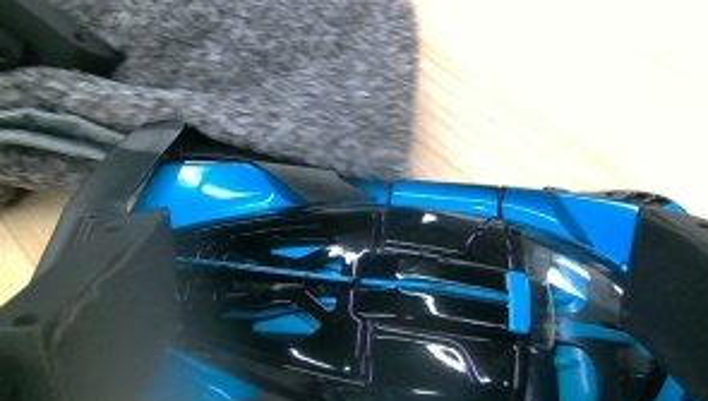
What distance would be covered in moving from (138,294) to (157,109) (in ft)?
0.19

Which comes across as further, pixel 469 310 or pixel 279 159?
pixel 279 159

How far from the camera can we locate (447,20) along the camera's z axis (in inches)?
7.17

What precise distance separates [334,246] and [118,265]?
4.2 cm

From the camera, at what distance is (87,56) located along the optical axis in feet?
0.41

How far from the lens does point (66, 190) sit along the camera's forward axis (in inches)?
5.75

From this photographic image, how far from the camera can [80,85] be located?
122mm

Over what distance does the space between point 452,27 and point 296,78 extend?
69 mm

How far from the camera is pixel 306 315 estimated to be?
0.308ft

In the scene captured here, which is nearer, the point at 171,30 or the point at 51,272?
the point at 51,272

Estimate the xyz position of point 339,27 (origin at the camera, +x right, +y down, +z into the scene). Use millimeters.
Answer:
(-4, -52, 156)

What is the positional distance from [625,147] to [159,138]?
12.8 cm

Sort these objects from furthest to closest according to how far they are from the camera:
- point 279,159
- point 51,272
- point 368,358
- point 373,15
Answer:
1. point 373,15
2. point 279,159
3. point 368,358
4. point 51,272

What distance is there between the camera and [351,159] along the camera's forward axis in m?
0.12

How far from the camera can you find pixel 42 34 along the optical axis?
119 mm

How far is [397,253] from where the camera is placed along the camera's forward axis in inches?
3.82

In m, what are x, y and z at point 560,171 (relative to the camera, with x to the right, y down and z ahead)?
(0.059, -0.008, 0.148)

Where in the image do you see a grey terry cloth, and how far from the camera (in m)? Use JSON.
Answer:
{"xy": [243, 49], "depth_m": 0.146}
